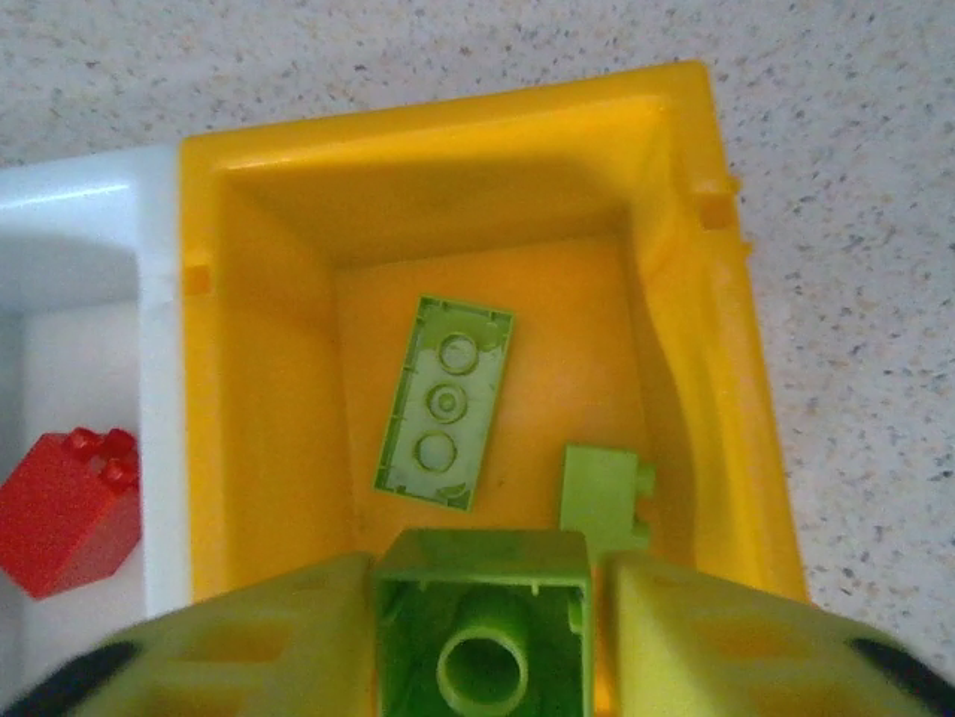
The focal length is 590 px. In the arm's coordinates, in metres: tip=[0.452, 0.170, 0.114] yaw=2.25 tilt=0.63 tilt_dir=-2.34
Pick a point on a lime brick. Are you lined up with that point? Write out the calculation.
Lime brick: at (481, 643)
Going straight down, the gripper lands at: (488, 581)
Error right in the image ≈ 0.000 m
Error up in the image ≈ -0.006 m
Image right, in the arm's axes = (cos(yaw), sin(yaw)) = (cos(2.25), sin(2.25)) = (-0.628, 0.778)
Image up, in the arm's axes = (-sin(yaw), cos(yaw)) = (-0.778, -0.628)
Move = error right × image right + error up × image up = 0.000 × (-0.628, 0.778) + (-0.006) × (-0.778, -0.628) = (0.005, 0.004) m
Target = tip + move = (0.452, 0.170) + (0.005, 0.004) = (0.457, 0.174) m
Distance to move = √(0.005² + 0.004²) = 0.006 m
Lined up (within 0.02 m)? 0.006 < 0.02, so yes
